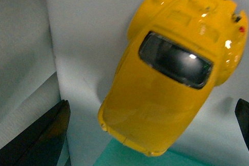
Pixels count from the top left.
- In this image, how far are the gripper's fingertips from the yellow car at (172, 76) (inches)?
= 1.3
